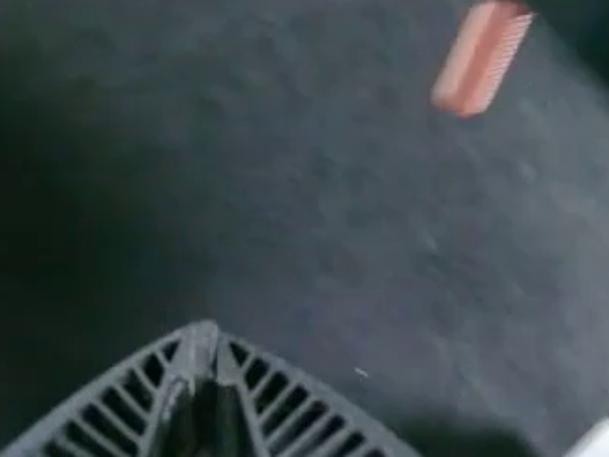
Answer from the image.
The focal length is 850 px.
What's the camera's distance to the point at (435,150)? Answer in a sentence.
It's 332mm away.
Camera distance of the point at (606,182)? Answer in a sentence.
Its depth is about 350mm.
How much is the distance from the point at (19,175) to the point at (606,182)? Tell me briefly.
Around 228mm.
How far from the point at (330,14) is the point at (435,150)? Tell me briefly.
69mm
Along the viewing direction, how far away is the point at (19,175)? Answer in a sentence.
I'd say 286mm.
Is it more than 840mm from the camera to the point at (330,14)? Return a boolean.
false
